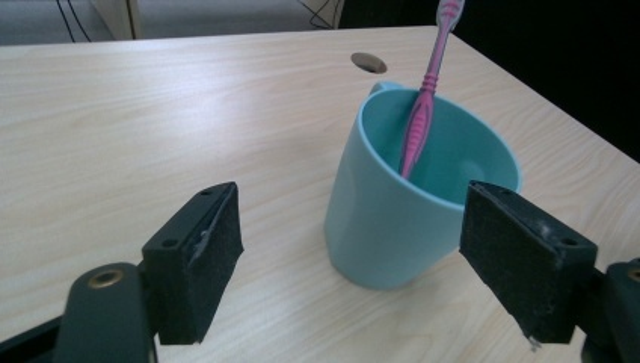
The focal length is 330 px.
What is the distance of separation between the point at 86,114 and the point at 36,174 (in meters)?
0.063

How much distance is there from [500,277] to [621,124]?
103.8 cm

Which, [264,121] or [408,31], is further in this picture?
[408,31]

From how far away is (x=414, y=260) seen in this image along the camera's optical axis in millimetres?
173

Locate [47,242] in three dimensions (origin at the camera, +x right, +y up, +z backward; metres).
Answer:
(-0.153, -0.034, -0.182)

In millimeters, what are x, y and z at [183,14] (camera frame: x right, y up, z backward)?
(-709, 865, -1684)

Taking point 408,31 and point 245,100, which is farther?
point 408,31

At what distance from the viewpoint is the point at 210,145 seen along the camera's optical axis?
0.260 m

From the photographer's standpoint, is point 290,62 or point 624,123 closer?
point 290,62

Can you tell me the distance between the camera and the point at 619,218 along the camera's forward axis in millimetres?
337

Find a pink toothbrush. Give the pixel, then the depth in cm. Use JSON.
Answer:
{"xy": [424, 99], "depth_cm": 18.2}

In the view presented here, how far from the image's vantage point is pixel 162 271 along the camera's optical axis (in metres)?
0.064

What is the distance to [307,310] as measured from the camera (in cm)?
19.3

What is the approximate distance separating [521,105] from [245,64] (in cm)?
37.8

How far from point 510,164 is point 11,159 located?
302mm

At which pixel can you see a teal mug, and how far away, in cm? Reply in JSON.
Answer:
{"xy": [391, 218], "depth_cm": 15.0}

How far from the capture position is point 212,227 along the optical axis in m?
0.077

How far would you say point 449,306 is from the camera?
21.9cm

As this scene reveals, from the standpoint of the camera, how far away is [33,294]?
0.541 feet
